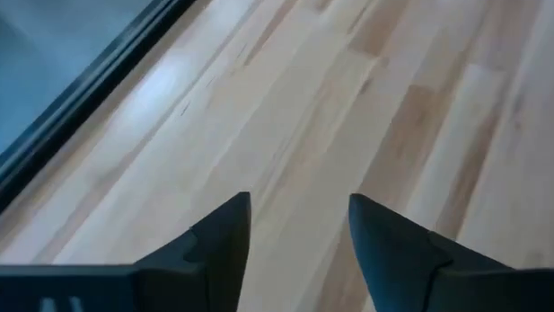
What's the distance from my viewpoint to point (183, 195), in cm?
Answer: Depth: 29.2 cm.
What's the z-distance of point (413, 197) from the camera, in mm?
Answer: 256 mm from the camera.
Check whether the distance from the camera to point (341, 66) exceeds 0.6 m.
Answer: No
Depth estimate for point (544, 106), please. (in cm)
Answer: 27.4 cm from the camera.
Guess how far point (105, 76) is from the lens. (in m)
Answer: 0.361 m, roughly.
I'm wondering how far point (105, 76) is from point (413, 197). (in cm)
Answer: It comes to 37.5 cm.
